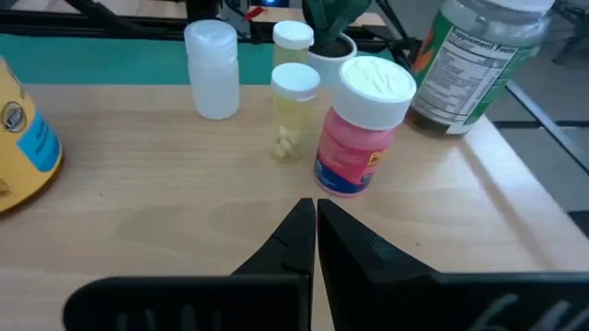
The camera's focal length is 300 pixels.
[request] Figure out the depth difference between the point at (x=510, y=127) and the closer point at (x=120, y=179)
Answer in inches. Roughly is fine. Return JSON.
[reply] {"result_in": 66}
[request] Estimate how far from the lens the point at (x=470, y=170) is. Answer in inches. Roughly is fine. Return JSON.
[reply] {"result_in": 9}
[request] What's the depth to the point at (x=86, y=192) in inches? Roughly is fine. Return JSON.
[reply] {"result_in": 7}
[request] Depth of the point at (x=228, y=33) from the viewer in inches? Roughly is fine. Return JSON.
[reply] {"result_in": 7}
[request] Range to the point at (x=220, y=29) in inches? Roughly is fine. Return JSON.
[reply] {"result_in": 7}
